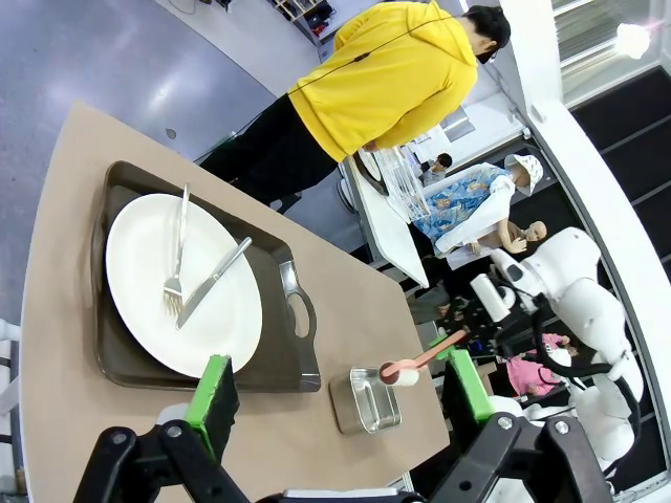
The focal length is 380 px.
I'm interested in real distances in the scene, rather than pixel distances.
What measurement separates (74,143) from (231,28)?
3398 millimetres

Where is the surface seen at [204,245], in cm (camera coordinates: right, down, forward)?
(-18.5, -1.6, 52.1)

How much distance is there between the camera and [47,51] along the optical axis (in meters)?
1.264

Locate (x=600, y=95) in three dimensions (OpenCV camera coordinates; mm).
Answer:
(3172, -1932, 3480)

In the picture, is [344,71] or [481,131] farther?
[481,131]

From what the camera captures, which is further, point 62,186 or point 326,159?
point 326,159

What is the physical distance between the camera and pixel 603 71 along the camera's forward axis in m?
3.308

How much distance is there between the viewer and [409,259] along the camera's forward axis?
5.726ft

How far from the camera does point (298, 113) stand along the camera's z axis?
46.33 inches

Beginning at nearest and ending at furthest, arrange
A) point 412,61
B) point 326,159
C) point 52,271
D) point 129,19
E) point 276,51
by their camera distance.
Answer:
point 52,271 → point 412,61 → point 326,159 → point 129,19 → point 276,51

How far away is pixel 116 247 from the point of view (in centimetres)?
38.3

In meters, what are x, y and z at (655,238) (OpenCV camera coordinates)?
(3.367, -0.198, 2.980)

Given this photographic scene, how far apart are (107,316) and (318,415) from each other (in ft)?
1.261

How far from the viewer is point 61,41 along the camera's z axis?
4.430 feet

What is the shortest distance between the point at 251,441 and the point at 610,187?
4384 mm

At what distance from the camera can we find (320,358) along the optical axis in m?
0.689

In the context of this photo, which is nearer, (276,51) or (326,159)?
(326,159)

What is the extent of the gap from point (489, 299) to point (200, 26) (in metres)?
3.169

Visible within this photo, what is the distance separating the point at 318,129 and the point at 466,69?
516 millimetres

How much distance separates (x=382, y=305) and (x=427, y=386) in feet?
1.026

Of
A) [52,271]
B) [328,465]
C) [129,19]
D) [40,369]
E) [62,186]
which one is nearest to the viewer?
[40,369]

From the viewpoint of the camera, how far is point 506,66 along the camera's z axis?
3.456 m

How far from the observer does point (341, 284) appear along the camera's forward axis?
3.000 feet
